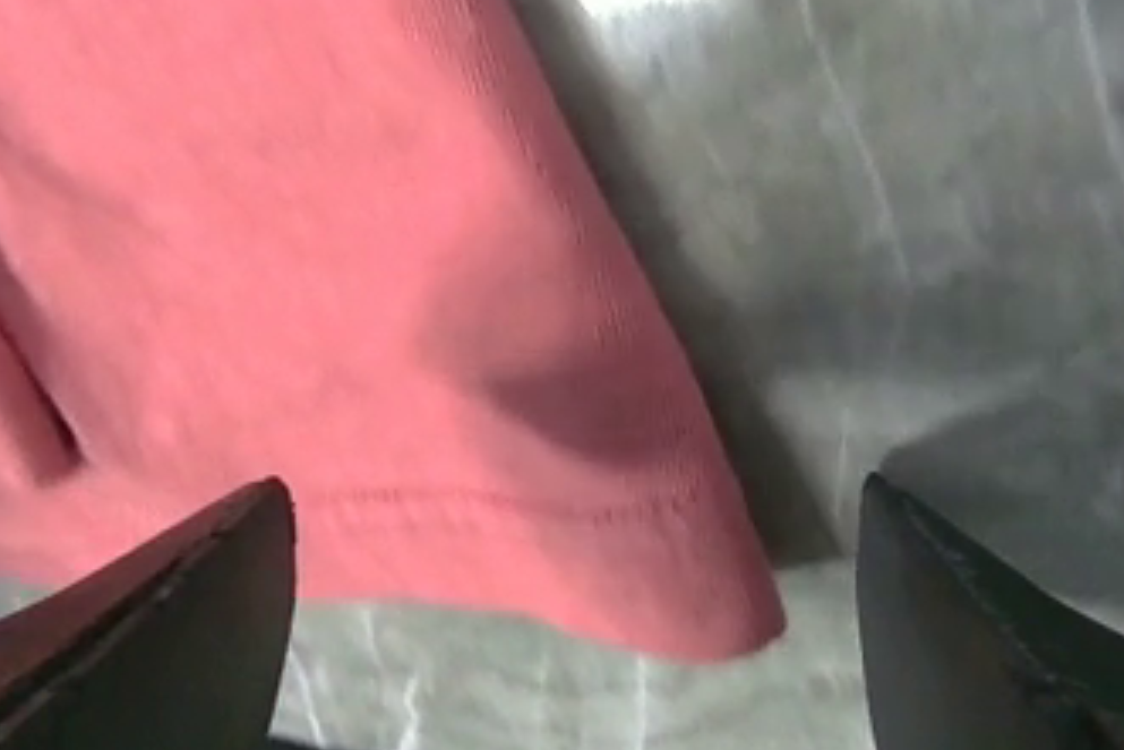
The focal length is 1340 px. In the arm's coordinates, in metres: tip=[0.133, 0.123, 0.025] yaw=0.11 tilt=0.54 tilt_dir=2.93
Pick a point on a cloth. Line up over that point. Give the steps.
Cloth: at (28, 100)
Going straight down, the gripper lands at: (605, 468)
Offset right in the image ≈ -0.083 m
Offset up in the image ≈ 0.026 m
Image right, in the arm's axes = (cos(yaw), sin(yaw)) = (cos(0.11), sin(0.11)) = (0.994, 0.110)
Image up, in the arm's axes = (-sin(yaw), cos(yaw)) = (-0.110, 0.994)
Move = offset right × image right + offset up × image up = -0.083 × (0.994, 0.110) + 0.026 × (-0.110, 0.994) = (-0.085, 0.017) m
Target = tip + move = (0.133, 0.123) + (-0.085, 0.017) = (0.048, 0.140) m
Distance to move = √((-0.085)² + 0.017²) = 0.087 m
Already lined up (within 0.02 m)? 0.087 ≥ 0.02, so no
